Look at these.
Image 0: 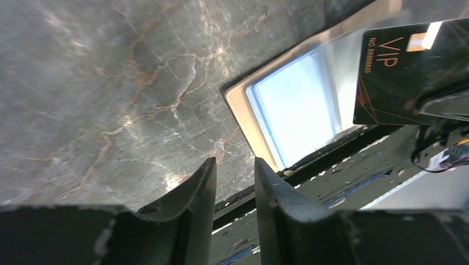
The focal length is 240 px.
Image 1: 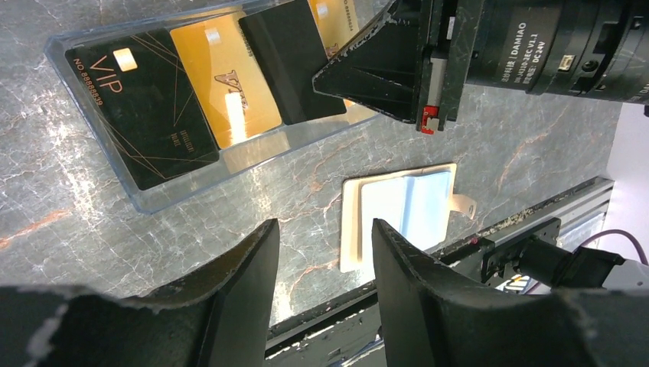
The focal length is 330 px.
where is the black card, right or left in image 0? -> Right.
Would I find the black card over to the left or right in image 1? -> Left.
